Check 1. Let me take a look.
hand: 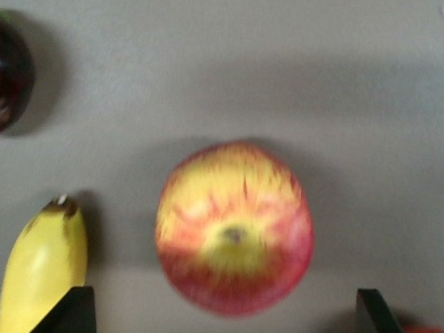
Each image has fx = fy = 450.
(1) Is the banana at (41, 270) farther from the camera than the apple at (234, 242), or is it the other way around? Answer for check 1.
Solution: The banana
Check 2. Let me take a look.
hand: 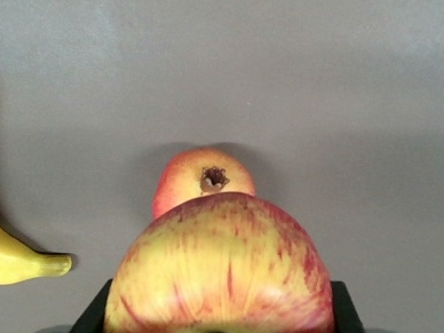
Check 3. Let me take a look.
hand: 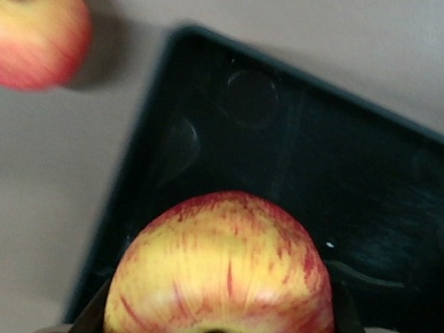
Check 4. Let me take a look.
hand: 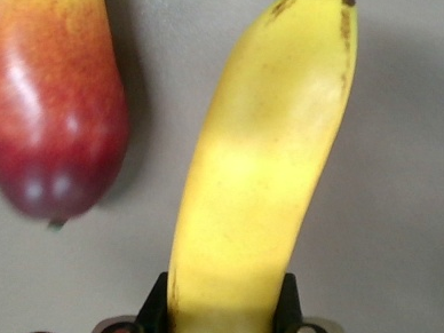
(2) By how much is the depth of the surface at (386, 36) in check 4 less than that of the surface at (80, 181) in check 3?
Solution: 15.6 centimeters
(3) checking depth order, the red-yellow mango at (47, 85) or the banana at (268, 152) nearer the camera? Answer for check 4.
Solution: The banana
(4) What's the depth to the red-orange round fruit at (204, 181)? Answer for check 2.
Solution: 29.9 centimeters
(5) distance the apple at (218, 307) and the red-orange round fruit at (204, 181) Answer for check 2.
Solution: 18.6 centimeters
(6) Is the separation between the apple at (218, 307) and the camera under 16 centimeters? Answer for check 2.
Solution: Yes
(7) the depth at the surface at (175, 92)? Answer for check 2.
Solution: 35.5 centimeters
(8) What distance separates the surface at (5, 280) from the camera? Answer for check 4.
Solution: 28.8 centimeters
